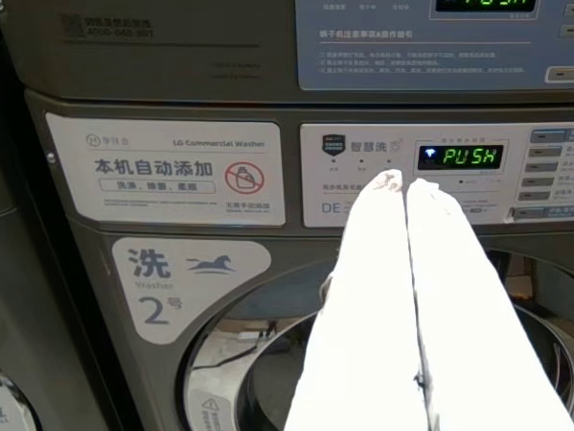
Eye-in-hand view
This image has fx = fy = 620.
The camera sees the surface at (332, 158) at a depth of 513 millimeters.
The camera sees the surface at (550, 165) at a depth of 511 millimeters.
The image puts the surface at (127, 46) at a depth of 465 millimeters.
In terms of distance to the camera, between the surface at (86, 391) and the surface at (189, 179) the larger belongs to the surface at (86, 391).
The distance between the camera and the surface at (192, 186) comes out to 540 millimeters.
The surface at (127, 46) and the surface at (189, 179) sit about 119 millimeters from each other.
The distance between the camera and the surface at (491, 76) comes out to 459 millimeters.
